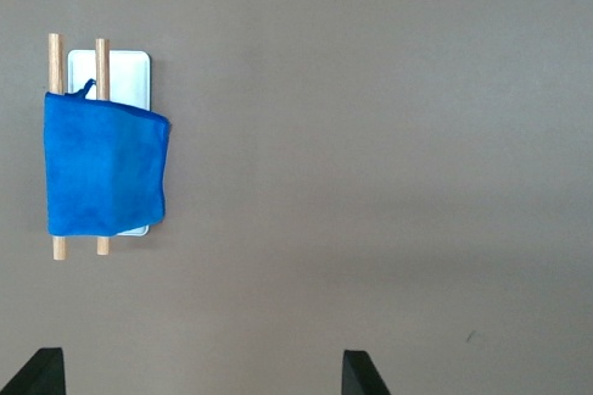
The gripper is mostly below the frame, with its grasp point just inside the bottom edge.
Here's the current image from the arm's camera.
What tool-frame translation puts the tip on the towel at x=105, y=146?
A: left by 13 cm; down by 9 cm; forward by 37 cm B: right by 13 cm; down by 9 cm; forward by 37 cm C: left by 13 cm; up by 9 cm; forward by 37 cm D: right by 13 cm; up by 9 cm; forward by 37 cm

C

